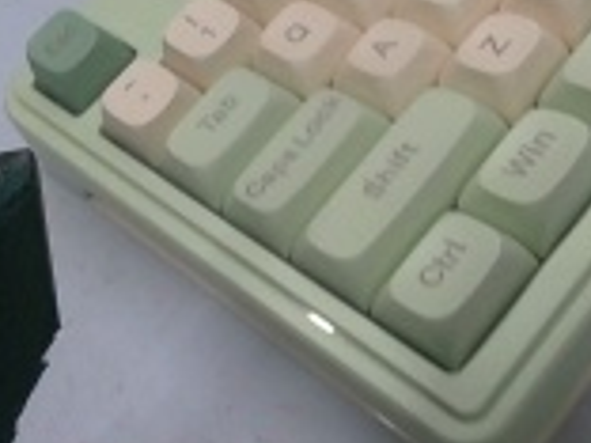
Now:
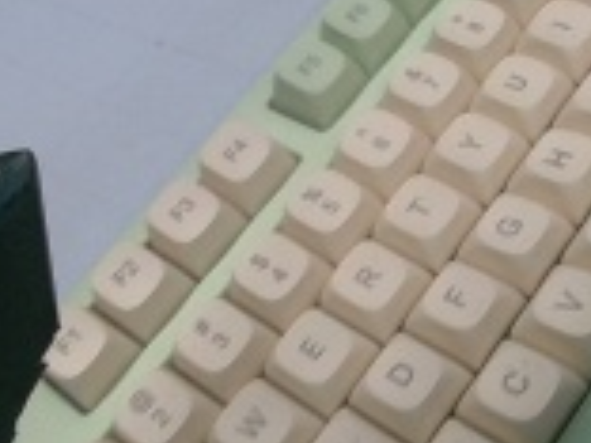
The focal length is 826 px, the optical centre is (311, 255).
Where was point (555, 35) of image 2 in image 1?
out of view
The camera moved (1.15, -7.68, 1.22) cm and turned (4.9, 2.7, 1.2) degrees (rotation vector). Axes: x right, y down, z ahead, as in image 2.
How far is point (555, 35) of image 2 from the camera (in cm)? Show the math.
Same point in image 1: out of view, so can't triangulate
Depth ~ 18.8 cm
